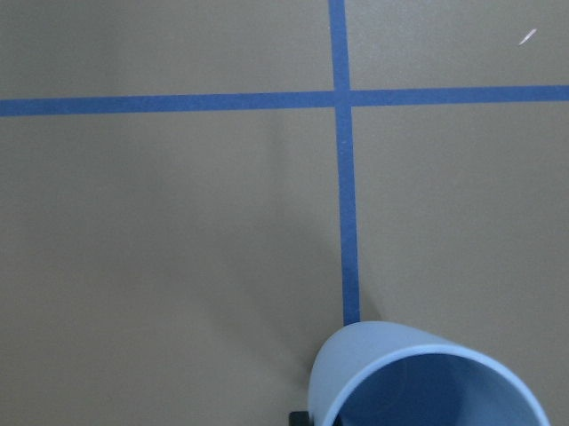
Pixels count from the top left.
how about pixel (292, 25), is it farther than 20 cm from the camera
Yes
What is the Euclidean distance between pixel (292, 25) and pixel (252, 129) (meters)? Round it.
Approx. 0.07 m
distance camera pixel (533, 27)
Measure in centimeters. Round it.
Approx. 26 cm
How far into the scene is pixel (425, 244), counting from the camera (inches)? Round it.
Approx. 10 in
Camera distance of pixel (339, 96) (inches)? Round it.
Approx. 10 in
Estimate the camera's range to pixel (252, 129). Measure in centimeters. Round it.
Approx. 25 cm
